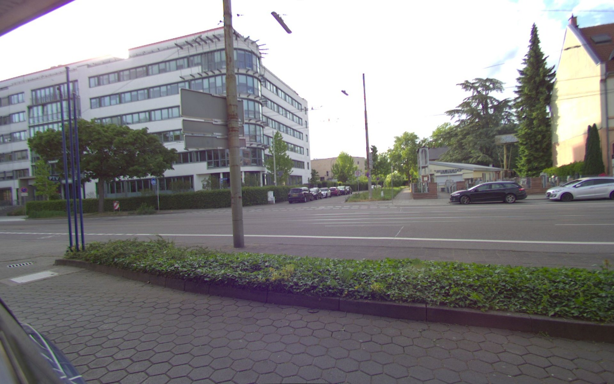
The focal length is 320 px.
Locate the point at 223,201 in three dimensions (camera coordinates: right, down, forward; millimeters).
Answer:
(-7951, 1007, 32128)

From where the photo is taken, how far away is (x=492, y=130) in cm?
6985

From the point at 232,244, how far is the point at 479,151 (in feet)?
225

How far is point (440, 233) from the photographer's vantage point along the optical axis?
10593mm

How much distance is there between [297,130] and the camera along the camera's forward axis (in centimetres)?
6723

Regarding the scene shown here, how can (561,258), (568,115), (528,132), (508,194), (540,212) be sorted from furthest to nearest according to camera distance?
(528,132) → (568,115) → (508,194) → (540,212) → (561,258)

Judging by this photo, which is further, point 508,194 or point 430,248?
point 508,194

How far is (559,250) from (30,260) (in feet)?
46.6

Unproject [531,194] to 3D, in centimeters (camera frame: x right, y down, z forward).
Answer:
(1841, 30, 2565)

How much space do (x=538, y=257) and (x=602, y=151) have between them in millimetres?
28357

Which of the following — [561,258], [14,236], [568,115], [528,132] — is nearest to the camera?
[561,258]

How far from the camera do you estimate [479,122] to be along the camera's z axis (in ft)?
243

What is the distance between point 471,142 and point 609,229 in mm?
65038

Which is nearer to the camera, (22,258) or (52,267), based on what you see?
(52,267)

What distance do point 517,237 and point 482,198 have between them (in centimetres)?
1486

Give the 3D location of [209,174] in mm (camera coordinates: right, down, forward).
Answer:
(-12120, -2134, 41850)

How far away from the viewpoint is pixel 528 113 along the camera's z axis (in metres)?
39.3

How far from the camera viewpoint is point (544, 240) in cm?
875

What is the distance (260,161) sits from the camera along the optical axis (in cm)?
4339

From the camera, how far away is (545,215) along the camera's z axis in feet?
43.4

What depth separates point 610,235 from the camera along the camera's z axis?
8.80 metres

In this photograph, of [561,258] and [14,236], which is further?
[14,236]

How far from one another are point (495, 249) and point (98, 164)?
33.1 metres
